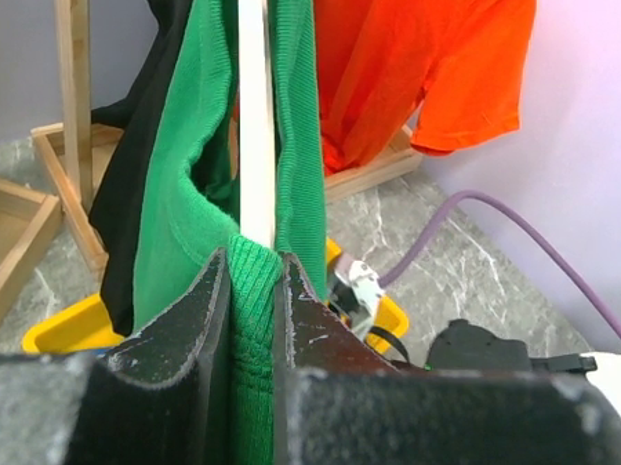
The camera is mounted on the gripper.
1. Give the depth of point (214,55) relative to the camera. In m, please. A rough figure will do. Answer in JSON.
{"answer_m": 0.16}
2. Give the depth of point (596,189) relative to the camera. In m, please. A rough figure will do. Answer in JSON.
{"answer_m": 0.77}
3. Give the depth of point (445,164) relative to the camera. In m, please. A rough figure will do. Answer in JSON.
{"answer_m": 0.96}
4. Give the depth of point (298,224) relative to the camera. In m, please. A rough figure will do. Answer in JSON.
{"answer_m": 0.16}
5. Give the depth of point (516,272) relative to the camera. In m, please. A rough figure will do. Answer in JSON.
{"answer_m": 0.88}
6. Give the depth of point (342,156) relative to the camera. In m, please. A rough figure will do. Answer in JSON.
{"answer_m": 0.84}
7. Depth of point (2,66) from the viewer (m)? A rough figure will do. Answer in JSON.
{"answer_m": 0.64}
